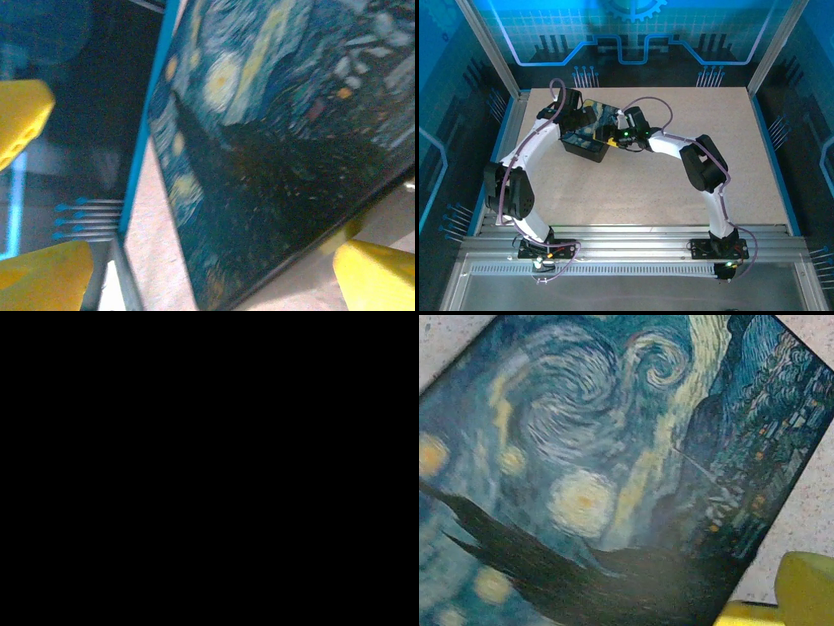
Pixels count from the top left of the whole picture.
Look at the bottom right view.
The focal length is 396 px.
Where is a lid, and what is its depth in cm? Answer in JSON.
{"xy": [585, 439], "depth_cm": 18.9}
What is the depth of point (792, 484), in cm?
21.2
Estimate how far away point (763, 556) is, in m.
0.30
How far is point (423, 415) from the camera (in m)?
0.17
